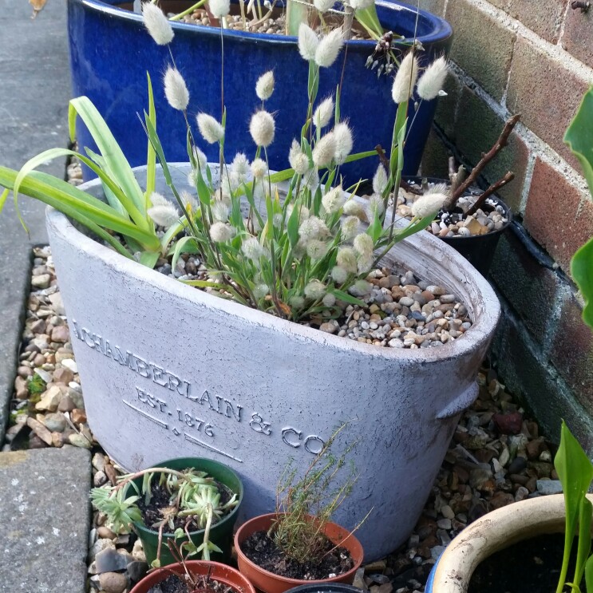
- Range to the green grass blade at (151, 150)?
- 117.5 centimeters
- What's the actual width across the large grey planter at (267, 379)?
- 34.7 centimeters
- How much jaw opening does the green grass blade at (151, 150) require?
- 0.8 centimeters
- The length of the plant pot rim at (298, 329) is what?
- 39.7 centimeters
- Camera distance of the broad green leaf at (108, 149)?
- 117.3 centimeters
